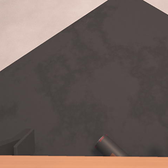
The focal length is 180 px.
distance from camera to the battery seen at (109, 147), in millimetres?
141
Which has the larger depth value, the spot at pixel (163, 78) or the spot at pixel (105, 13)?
spot at pixel (105, 13)
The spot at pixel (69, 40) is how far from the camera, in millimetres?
221
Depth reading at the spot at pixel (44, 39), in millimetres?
230
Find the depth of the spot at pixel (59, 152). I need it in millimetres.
159
